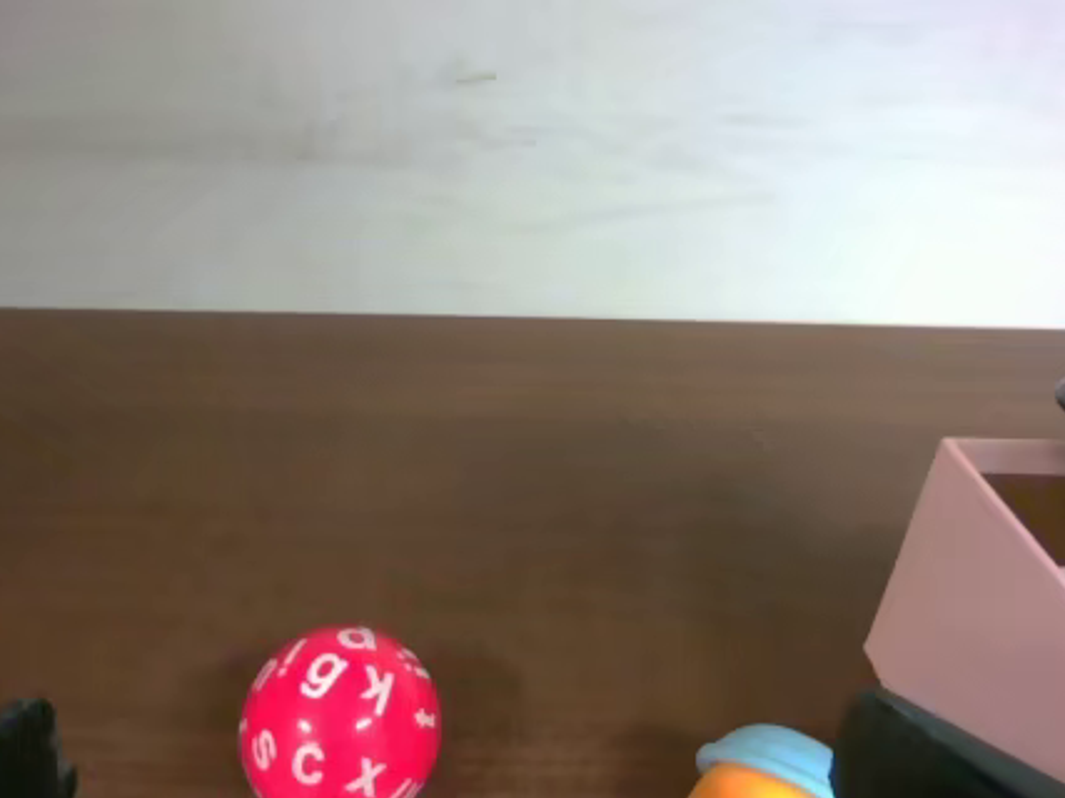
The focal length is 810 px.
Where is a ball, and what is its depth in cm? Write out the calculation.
Pixel: (342, 706)
Edges: (240, 730), (440, 730)
Apparent size = 440 - 240 = 200 px
Physical size ≈ 6.1 cm
Depth = focal length * physical size / apparent size = 810 * 6.1 / 200 = 24.7 cm
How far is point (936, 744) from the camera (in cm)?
7.7
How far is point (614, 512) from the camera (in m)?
0.411
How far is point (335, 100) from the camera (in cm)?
55.7
